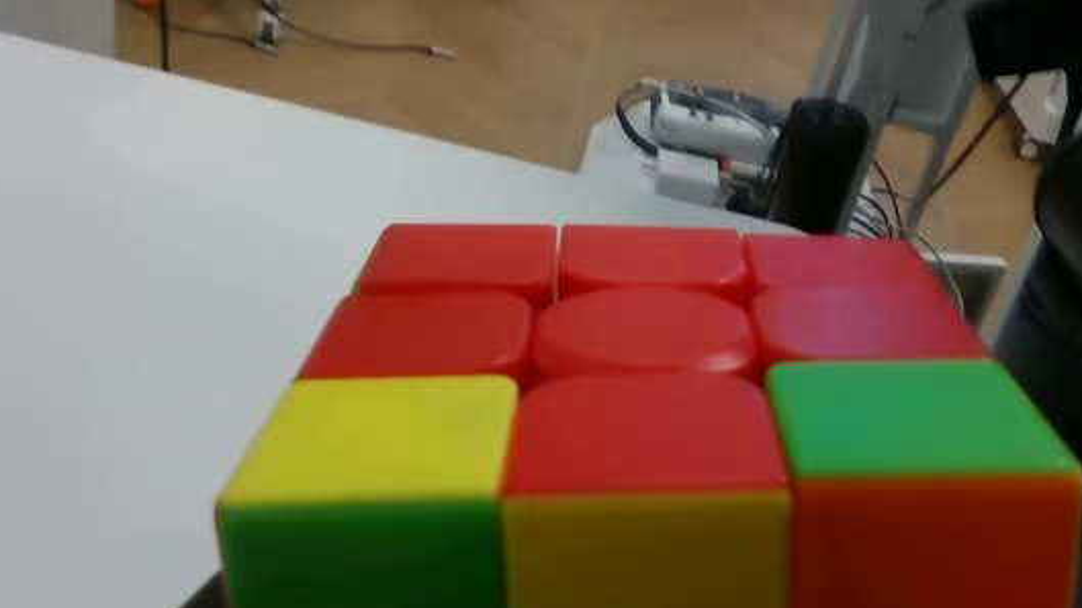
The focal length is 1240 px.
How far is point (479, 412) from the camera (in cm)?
8.7
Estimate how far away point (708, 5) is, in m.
3.19
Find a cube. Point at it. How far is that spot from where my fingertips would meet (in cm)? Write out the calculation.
Where the fingertips would meet: at (650, 585), depth ≈ 12.0 cm
Cube: at (647, 498), depth ≈ 7.7 cm
Forward = object depth − fingertip depth = 7.7 − 12.0 = -4.3 cm
Right of the fingertips ≈ -0.1 cm
Down from the fingertips ≈ -1.5 cm
Straight-line distance = √(forward² + right² + down²) = √((-4.3)² + (-0.1)² + (-1.5)²) = 4.6 cm
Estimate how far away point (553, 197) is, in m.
0.76
